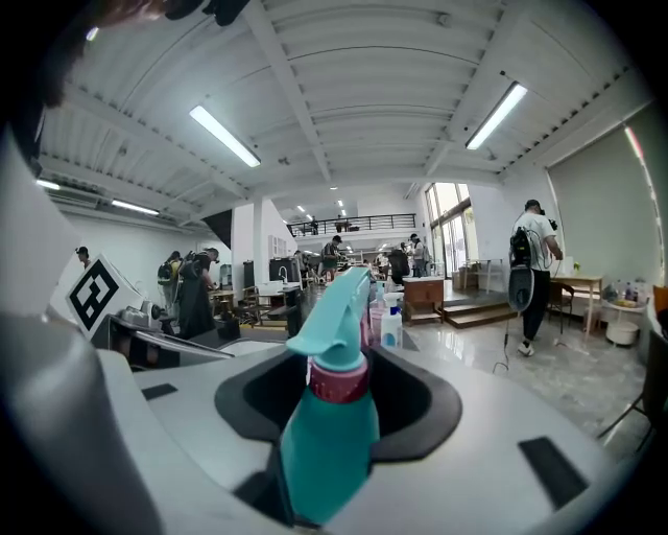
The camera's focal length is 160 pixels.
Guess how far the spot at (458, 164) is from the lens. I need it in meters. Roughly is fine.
2.23 meters

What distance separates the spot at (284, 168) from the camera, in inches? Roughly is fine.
96 inches

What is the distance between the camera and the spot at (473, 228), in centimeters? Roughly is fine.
325 centimeters

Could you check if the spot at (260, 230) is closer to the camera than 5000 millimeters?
yes

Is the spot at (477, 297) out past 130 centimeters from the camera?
yes

